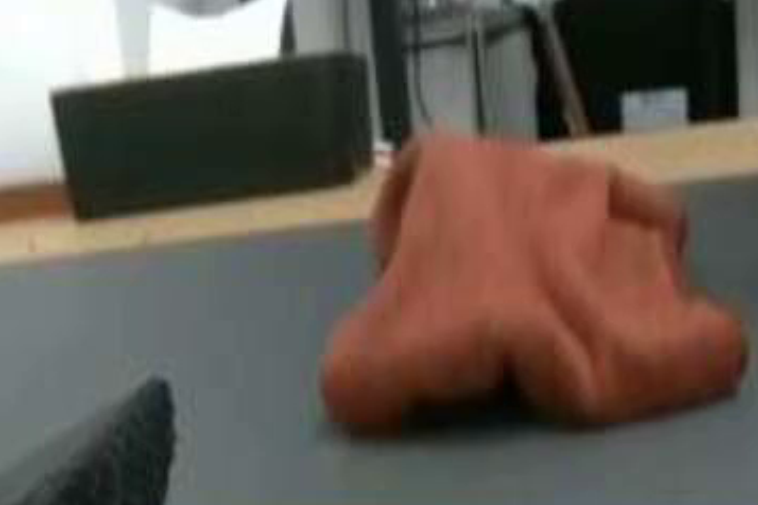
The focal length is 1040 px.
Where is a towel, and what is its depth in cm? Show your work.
Location: (525, 289)
Edge pixels: (522, 142), (536, 409)
Span in pixels = sqrt((536 - 522)^2 + (409 - 142)^2) = 267 px
Physical span ≈ 8.6 cm
Depth = focal length * physical span / span in pixels = 1040 * 8.6 / 267 = 33.5 cm
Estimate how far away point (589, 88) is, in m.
2.976
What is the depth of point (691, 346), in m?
0.312
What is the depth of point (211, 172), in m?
0.842
